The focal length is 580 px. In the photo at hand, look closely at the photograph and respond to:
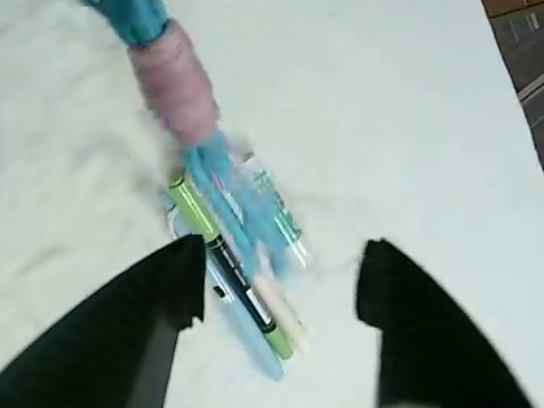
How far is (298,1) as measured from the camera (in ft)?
1.220

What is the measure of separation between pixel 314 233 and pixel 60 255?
6.32 inches

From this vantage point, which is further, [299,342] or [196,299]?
[299,342]

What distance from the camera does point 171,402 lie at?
1.124ft

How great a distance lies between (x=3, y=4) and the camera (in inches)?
11.26

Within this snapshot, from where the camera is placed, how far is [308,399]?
389mm

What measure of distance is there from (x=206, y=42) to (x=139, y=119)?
0.208 feet

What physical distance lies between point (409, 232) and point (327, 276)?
7.7 cm

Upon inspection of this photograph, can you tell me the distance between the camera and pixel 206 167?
1.131ft

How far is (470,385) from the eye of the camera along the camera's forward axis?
0.299 ft

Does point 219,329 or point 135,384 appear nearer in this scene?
point 135,384

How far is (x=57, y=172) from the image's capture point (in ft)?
0.996

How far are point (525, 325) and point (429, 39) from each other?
245mm

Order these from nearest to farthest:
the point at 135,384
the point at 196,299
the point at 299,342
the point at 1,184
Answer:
the point at 135,384, the point at 196,299, the point at 1,184, the point at 299,342

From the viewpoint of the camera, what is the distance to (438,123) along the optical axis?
43.6cm

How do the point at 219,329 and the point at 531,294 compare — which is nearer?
the point at 219,329

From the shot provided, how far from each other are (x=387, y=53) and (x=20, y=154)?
253 mm

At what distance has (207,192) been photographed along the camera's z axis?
34.6 centimetres

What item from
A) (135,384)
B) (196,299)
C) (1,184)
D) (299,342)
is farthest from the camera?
(299,342)

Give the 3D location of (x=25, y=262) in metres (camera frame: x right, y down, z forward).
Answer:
(-0.127, 0.030, 0.298)

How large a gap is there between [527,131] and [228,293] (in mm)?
290

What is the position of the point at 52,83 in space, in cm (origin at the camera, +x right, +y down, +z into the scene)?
(-11.5, -6.3, 30.0)

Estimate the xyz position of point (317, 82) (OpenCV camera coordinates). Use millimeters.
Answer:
(30, -80, 382)
